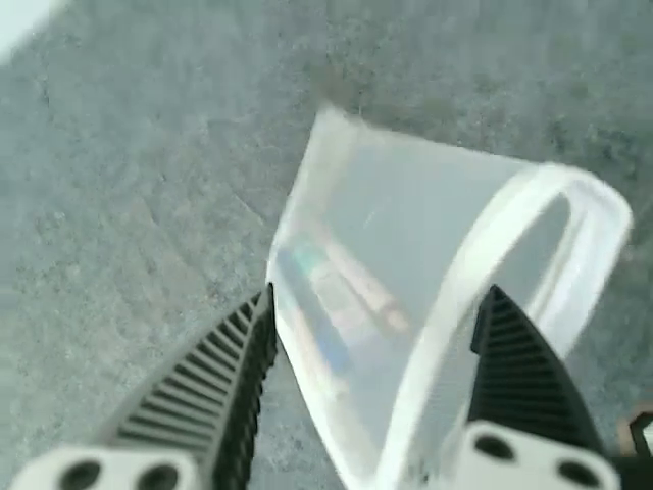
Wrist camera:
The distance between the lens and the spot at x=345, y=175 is 0.28 m.
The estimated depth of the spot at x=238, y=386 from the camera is 0.09 m.
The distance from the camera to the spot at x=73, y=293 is 0.30 m.
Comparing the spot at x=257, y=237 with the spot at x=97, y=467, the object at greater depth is the spot at x=257, y=237.
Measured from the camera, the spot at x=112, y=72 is 0.30 m away.
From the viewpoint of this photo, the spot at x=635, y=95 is 0.28 m away.
